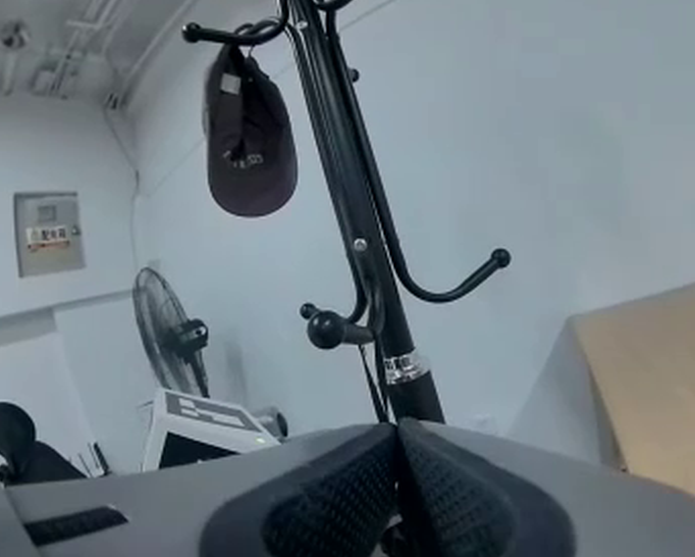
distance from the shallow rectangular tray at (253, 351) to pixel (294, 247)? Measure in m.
Shallow rectangular tray not found.
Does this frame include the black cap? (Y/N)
Y.
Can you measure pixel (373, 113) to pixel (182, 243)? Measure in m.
1.53m.
